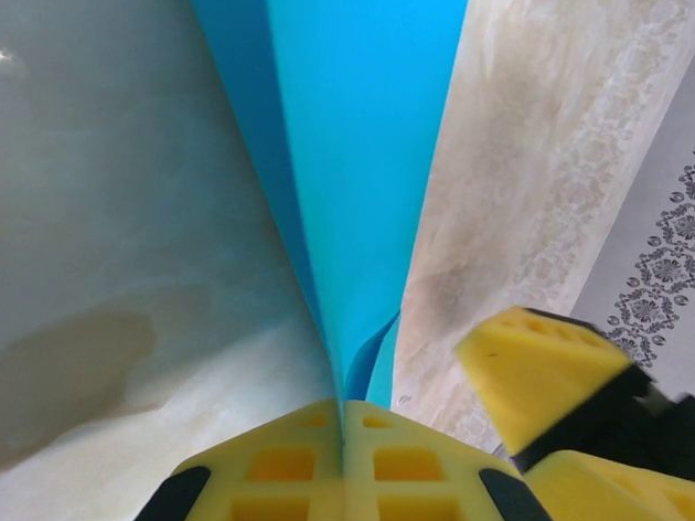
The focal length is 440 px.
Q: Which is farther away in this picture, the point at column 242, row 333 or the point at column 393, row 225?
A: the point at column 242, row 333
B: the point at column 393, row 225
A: B
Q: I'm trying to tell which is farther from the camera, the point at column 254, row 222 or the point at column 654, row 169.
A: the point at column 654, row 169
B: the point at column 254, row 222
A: A
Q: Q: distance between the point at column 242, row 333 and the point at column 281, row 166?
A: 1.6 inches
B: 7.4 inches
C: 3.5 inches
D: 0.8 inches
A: A
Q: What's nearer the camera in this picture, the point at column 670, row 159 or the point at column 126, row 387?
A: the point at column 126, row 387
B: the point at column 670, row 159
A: A
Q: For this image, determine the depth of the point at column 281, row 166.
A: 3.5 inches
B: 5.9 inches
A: A
